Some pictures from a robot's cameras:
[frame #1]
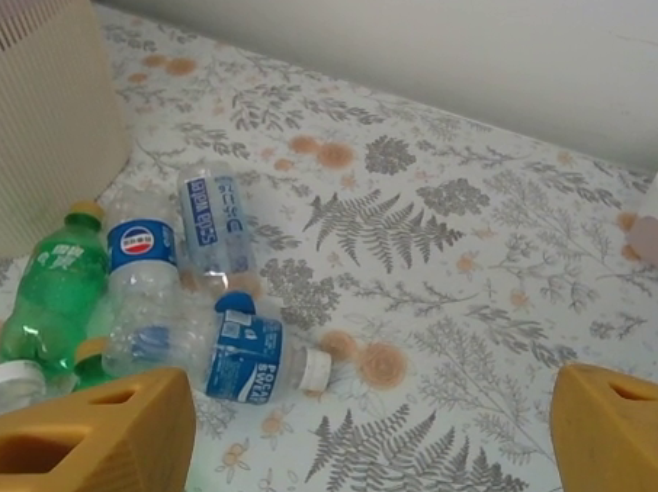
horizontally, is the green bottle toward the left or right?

left

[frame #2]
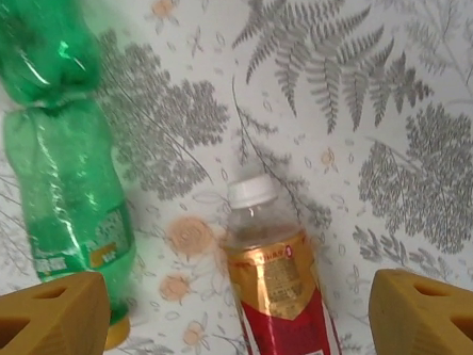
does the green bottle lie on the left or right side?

left

